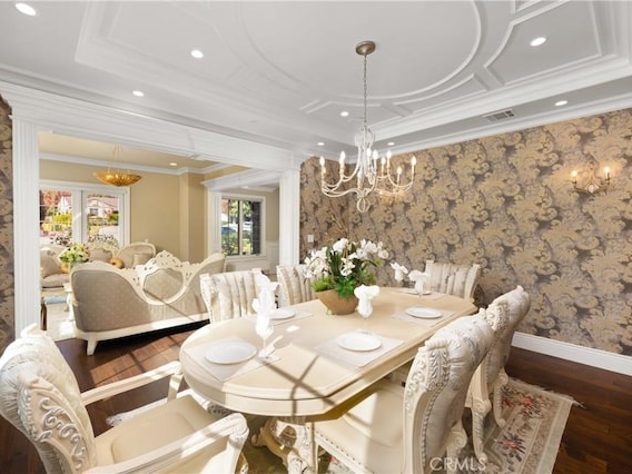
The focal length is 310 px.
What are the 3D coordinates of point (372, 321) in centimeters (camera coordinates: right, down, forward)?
(36, 54, 200)

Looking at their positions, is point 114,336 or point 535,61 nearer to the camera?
point 535,61

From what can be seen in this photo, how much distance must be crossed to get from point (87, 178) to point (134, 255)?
1817mm

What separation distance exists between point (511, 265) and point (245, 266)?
19.1ft

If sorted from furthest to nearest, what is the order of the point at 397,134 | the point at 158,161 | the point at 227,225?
1. the point at 227,225
2. the point at 158,161
3. the point at 397,134

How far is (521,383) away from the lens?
2687mm

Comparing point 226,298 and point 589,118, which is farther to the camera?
point 589,118

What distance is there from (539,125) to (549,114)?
131 millimetres

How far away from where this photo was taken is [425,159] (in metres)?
4.20

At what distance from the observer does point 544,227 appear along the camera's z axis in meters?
3.34

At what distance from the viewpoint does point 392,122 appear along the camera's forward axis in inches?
149

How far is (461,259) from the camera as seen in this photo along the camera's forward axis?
3883 millimetres

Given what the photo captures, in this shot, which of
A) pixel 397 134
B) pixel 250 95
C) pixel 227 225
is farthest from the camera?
pixel 227 225

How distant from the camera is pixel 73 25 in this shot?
71.9 inches

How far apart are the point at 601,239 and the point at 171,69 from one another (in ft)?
13.7

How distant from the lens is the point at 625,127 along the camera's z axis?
2.93 metres

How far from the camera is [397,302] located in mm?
2514

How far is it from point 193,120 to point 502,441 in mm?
3797

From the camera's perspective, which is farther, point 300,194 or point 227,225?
point 227,225

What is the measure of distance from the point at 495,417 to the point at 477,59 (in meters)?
2.61

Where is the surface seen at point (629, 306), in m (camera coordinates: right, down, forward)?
(2.85, 0.64, 2.94)

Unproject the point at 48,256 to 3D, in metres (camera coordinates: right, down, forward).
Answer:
(-4.87, 0.36, 5.33)

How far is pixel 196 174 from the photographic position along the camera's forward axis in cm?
690
